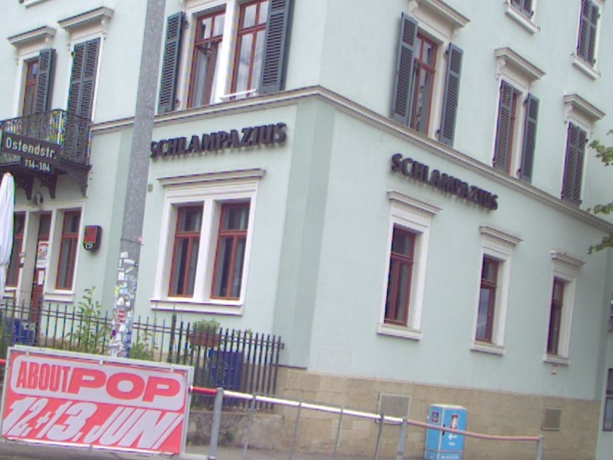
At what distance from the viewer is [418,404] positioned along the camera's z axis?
1458 centimetres

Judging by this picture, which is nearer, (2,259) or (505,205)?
(2,259)

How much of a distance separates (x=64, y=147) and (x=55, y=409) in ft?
33.2

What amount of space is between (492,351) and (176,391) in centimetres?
1005

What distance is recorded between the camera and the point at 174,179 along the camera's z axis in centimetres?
1465

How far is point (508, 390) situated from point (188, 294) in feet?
24.6

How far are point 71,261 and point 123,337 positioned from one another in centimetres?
686

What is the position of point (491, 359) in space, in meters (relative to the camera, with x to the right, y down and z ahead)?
(3.94, 2.67, 16.55)

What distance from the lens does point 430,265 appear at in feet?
49.4

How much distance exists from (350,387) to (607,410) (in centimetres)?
1051

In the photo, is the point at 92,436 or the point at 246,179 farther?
the point at 246,179

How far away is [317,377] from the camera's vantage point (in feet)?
41.5

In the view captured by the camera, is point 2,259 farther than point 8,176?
No

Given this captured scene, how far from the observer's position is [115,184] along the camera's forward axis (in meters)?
15.8

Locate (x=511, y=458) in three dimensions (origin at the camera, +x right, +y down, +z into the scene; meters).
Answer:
(4.57, 4.87, 17.03)

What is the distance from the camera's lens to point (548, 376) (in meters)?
18.4

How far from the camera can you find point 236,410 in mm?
12020

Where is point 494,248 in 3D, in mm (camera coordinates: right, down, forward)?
(3962, 411, 16745)

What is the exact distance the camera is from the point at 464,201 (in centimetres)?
1592

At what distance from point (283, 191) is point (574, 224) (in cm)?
921

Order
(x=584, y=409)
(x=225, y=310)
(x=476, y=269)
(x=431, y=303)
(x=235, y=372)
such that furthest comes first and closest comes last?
(x=584, y=409), (x=476, y=269), (x=431, y=303), (x=225, y=310), (x=235, y=372)

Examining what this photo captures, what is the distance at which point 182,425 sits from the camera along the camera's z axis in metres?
7.92

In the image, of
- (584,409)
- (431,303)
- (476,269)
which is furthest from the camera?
(584,409)
